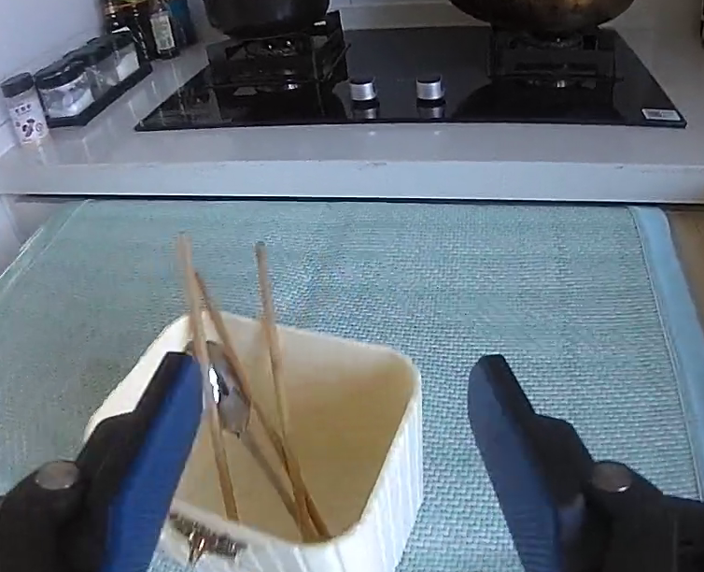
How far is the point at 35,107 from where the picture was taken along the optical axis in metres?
0.747

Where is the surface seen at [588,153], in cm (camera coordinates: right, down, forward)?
(25.8, -13.7, 57.4)

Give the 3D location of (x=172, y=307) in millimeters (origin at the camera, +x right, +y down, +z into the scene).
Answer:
(-176, 24, 545)

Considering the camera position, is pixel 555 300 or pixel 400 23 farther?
pixel 400 23

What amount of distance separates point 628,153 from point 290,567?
0.531 m

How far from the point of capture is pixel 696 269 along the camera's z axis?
496 millimetres

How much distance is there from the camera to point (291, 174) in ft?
2.100

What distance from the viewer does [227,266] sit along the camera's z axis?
1.916 feet

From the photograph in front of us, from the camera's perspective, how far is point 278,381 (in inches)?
13.19

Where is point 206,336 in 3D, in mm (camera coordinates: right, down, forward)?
(-88, 32, 342)

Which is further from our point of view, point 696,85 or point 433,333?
point 696,85

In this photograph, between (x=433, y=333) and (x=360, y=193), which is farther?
(x=360, y=193)

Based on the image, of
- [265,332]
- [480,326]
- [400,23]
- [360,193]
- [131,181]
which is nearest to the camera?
[265,332]

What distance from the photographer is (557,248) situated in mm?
543

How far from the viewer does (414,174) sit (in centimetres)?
60.9

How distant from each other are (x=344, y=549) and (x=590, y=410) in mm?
248

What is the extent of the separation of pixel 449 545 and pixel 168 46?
103.0 centimetres

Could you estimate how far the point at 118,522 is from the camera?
7.5cm

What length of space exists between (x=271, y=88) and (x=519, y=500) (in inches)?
31.53

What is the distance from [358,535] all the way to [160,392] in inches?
6.22

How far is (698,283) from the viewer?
1.578 feet

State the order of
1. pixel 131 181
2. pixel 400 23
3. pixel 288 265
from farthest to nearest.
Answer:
1. pixel 400 23
2. pixel 131 181
3. pixel 288 265

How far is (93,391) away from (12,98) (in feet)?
1.725
